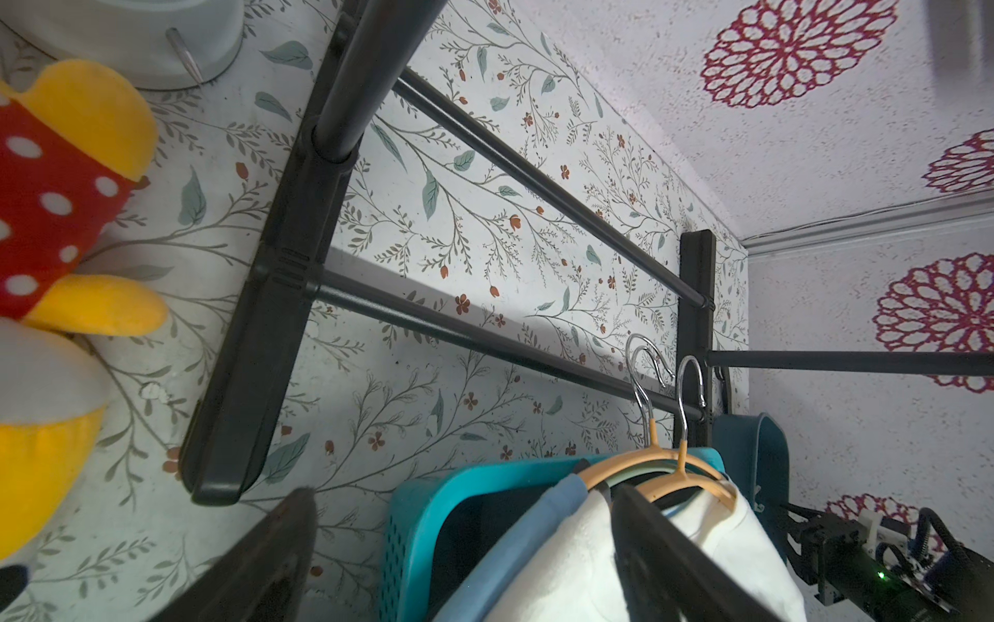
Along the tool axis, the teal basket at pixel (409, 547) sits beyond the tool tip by 28 mm.
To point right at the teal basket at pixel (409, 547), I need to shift 27 mm left and 65 mm down.
